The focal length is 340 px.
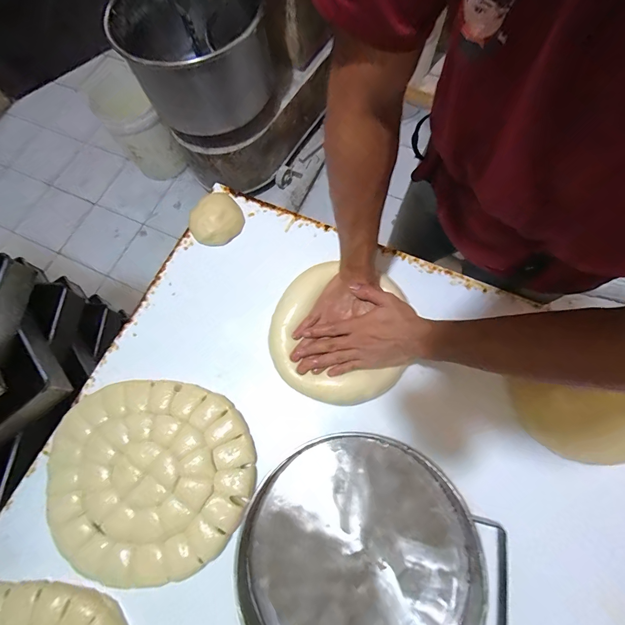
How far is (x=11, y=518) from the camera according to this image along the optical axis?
0.530 meters

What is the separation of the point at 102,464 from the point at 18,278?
33.2cm

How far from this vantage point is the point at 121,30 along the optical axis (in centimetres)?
113.0

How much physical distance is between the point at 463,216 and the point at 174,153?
1.590m

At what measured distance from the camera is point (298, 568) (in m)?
0.486

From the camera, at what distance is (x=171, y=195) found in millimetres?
1715

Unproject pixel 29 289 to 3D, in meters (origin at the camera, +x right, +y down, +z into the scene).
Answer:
(-0.480, -0.038, 0.582)

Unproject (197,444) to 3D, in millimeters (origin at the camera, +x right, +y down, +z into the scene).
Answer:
(-180, 205, 534)

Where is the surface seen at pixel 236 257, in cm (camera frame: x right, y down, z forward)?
(-14.9, -10.7, 67.2)

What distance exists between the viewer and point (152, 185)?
5.553ft

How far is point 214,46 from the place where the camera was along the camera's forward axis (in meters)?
1.217

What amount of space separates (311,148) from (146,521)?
64.16 inches

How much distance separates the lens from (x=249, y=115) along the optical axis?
131.8 cm

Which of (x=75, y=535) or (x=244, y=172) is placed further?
(x=244, y=172)

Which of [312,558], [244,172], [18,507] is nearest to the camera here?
[312,558]

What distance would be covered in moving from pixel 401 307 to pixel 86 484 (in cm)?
55.0

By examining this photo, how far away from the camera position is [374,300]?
1.715ft

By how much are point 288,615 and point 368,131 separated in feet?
2.038

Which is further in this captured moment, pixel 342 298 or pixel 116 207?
pixel 116 207

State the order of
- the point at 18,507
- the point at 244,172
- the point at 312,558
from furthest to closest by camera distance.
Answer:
1. the point at 244,172
2. the point at 18,507
3. the point at 312,558

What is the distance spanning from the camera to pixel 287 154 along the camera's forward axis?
1643 millimetres

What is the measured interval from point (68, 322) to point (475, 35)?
2.488 feet

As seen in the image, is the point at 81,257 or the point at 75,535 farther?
the point at 81,257
